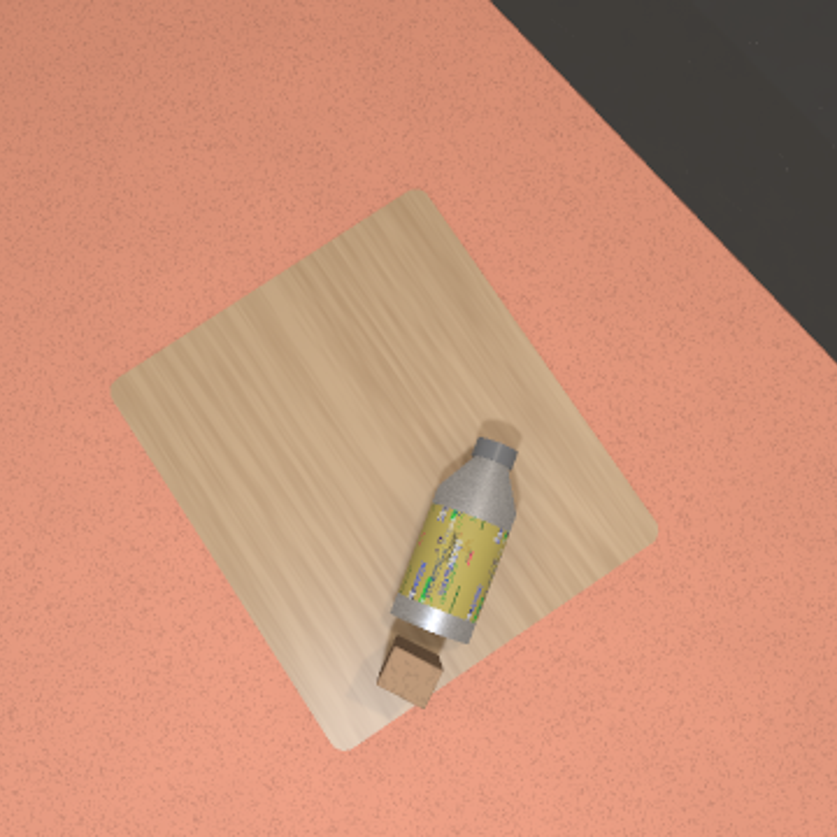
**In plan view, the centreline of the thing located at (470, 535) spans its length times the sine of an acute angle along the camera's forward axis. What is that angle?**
Approx. 69°

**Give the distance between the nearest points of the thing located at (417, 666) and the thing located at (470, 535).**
Approx. 1.3 centimeters

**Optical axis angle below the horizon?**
Approx. 82°

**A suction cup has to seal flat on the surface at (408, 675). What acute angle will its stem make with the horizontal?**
Approx. 90°

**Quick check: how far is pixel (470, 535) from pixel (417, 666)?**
Approx. 10.0 centimeters

